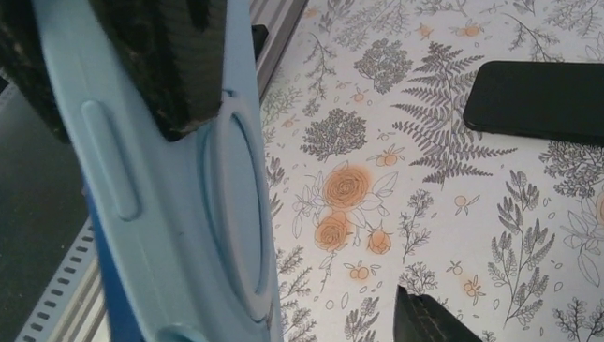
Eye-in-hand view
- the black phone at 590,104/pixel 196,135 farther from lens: The black phone at 590,104
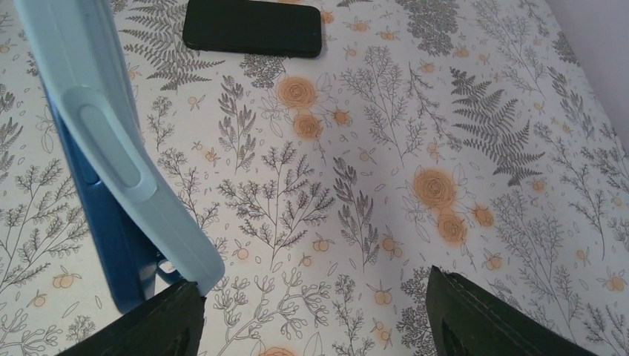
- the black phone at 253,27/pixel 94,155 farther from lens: The black phone at 253,27
